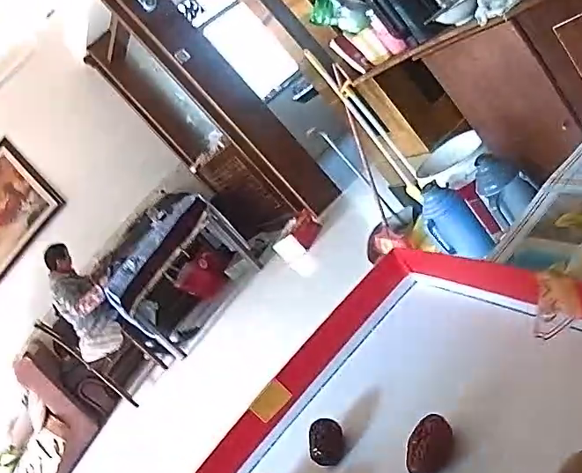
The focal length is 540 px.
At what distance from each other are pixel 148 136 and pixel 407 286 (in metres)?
4.921

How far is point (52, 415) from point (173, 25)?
3029mm

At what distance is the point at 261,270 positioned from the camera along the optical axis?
3.776 meters

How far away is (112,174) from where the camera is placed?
4.822 metres

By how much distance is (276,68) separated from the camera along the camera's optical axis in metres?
4.816

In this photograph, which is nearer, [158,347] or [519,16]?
[519,16]

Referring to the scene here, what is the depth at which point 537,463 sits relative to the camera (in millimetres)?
178

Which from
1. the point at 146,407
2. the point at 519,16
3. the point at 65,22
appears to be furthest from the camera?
the point at 65,22

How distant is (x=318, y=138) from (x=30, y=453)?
11.229 ft

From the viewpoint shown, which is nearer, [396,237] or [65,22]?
[396,237]

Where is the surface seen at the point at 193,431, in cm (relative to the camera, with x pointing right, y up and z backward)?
(-51.2, -92.5, -254.4)

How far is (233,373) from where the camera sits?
2.714m

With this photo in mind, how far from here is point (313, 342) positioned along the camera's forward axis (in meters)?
0.331

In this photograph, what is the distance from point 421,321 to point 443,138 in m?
1.910

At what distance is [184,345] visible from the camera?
3790 millimetres

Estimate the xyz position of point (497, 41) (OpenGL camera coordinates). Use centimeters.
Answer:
(51.8, 55.5, -134.1)

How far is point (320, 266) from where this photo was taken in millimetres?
2997

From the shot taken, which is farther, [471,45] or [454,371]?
[471,45]

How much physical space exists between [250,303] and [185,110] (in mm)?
2046

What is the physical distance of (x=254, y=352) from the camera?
2.711 metres

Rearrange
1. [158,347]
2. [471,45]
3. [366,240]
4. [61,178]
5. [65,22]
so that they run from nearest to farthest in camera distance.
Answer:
[471,45], [366,240], [158,347], [65,22], [61,178]

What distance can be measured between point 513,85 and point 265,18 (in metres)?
1.222

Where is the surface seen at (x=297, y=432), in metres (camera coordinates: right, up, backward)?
(0.002, -0.116, -0.309)
